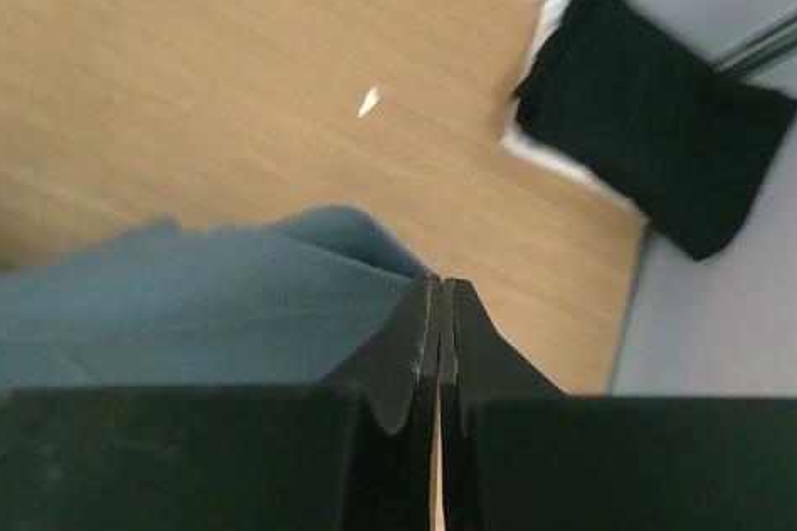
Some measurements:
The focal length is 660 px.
How long is the cloth @ 683,140, measured along its longest visible side?
1) 4.5 inches 2) 41.5 inches 3) 9.5 inches 4) 19.8 inches
3
Let me know the depth of the cloth @ 683,140.
1) 5.8 inches 2) 49.4 inches 3) 24.2 inches 4) 11.8 inches
3
